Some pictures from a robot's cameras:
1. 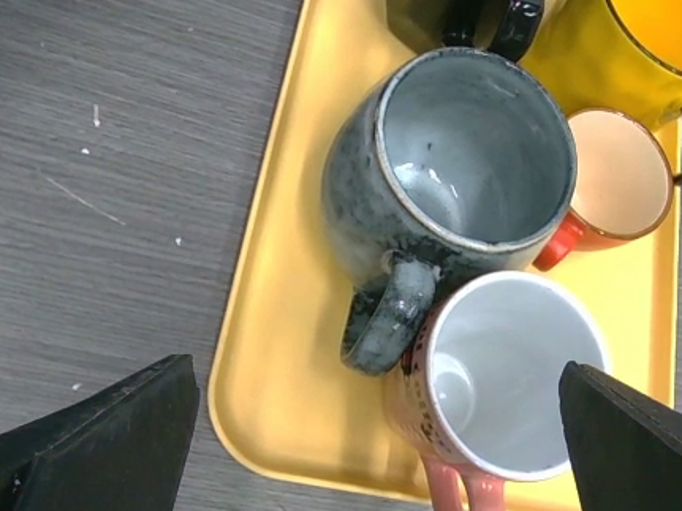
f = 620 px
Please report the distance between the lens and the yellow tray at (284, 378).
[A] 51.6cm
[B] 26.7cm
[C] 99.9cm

[B]

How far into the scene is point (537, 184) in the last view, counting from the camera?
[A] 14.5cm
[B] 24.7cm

[B]

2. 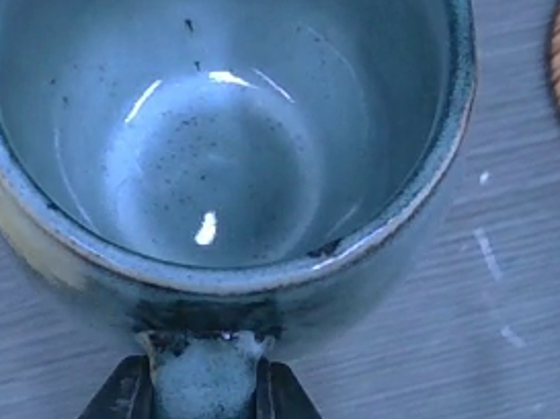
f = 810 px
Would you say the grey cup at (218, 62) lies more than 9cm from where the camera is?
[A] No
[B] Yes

[B]

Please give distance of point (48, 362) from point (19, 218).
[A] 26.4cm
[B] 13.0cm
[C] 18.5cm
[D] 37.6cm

[B]

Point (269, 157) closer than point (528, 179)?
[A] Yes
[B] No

[A]

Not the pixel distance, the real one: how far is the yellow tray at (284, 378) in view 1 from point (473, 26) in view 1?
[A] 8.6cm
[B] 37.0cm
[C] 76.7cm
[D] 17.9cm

[D]

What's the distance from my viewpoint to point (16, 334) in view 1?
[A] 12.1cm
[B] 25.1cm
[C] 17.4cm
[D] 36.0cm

[B]

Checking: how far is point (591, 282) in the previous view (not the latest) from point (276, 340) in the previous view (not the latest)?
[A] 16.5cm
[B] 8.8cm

[A]

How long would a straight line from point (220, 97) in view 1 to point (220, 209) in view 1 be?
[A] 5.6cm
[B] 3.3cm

[A]

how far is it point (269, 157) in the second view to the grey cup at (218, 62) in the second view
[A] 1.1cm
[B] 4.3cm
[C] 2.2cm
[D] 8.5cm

[C]

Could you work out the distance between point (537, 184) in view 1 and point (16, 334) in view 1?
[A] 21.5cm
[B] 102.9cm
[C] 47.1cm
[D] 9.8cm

[A]

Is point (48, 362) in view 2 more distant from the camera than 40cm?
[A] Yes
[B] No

[B]

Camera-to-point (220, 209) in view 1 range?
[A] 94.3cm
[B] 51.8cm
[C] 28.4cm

[C]

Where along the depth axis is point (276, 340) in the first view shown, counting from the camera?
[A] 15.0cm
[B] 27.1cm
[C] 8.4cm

[B]

